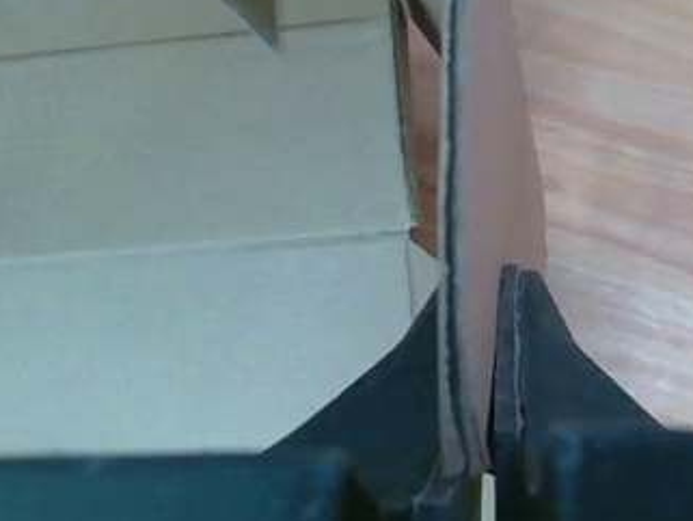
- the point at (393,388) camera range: 9.7 cm
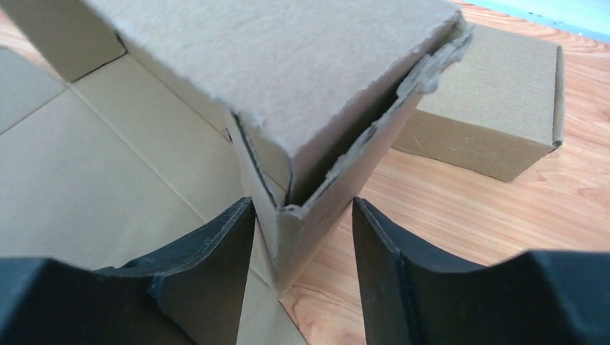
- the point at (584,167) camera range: 25.1 cm
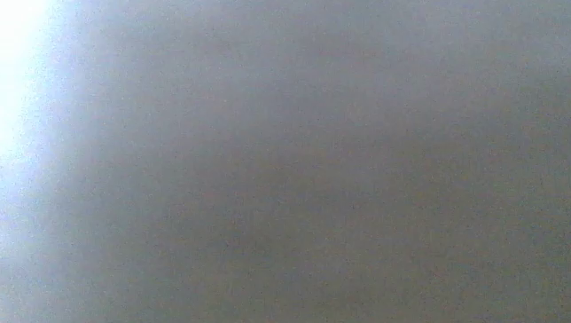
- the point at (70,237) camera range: 2.3 cm
